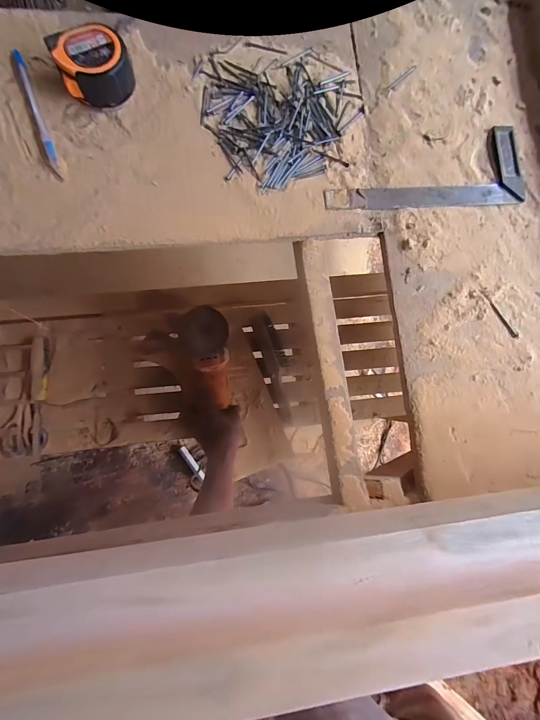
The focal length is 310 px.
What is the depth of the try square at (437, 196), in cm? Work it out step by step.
Edges: (324, 192), (523, 177)
Real size ≈ 24.8 cm
Size in the image = √((523 - 324)² + (192 - 177)²) = 200 px
Depth = focal length × real size / size in the image = 310 × 24.8 / 200 = 38.4 cm
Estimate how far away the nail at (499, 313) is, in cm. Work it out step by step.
Edges: (479, 289), (517, 339)
Real size ≈ 7.4 cm
Size in the image = √((517 - 479)² + (339 - 289)²) = 63 px
Depth = focal length × real size / size in the image = 310 × 7.4 / 63 = 36.4 cm
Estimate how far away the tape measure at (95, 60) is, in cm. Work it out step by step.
Edges: (77, 26), (114, 108)
Real size ≈ 10.0 cm
Size in the image = √((114 - 77)² + (108 - 26)²) = 90 px
Depth = focal length × real size / size in the image = 310 × 10.0 / 90 = 34.4 cm
